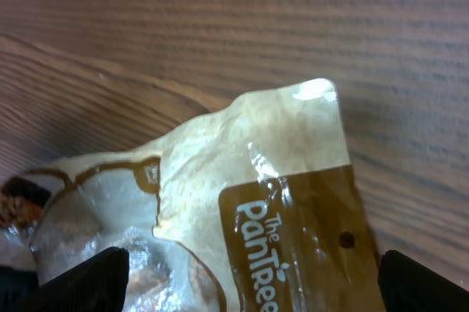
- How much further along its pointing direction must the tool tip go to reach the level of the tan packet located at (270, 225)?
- 4.2 cm
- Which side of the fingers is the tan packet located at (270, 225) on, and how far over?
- right 0.7 cm
